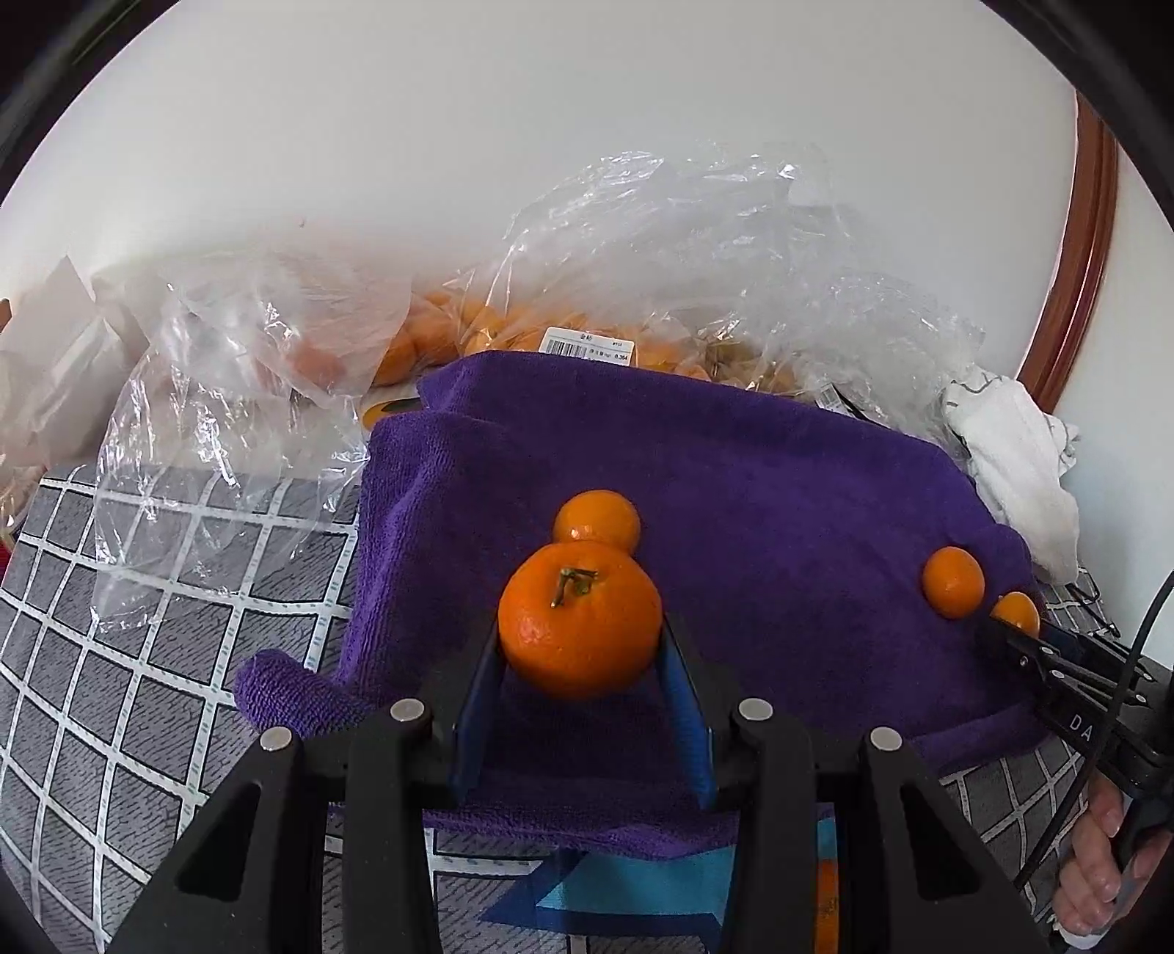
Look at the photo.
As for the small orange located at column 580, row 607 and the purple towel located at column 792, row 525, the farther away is the purple towel.
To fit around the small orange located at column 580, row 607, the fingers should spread 3.9 centimetres.
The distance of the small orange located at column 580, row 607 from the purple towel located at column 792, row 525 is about 16.0 centimetres.
